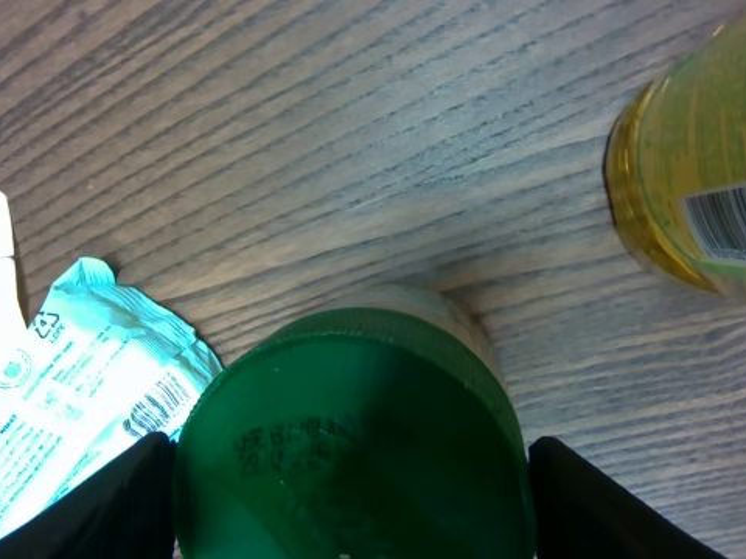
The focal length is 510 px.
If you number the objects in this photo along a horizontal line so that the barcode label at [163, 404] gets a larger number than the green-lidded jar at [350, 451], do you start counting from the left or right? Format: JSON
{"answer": "right"}
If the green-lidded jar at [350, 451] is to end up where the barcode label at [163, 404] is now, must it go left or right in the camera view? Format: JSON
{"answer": "left"}
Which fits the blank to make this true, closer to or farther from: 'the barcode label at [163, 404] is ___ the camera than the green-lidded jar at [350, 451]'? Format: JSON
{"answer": "farther from"}
